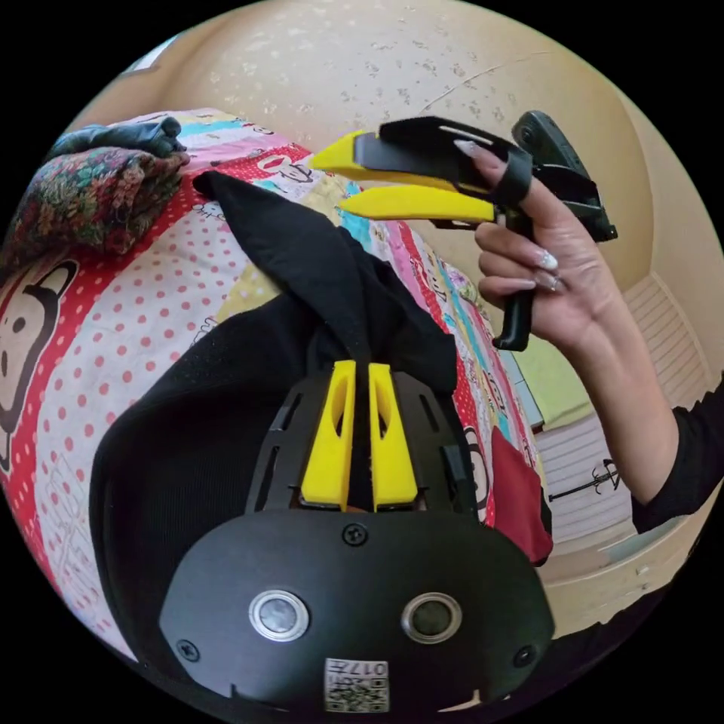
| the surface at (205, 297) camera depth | 16.4 cm. |
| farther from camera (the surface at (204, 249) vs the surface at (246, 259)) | The surface at (246, 259). |
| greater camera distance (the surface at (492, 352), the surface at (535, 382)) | The surface at (535, 382). |
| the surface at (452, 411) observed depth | 37.8 cm. |
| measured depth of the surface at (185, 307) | 14.6 cm. |
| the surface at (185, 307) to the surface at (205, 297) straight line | 2.4 cm. |
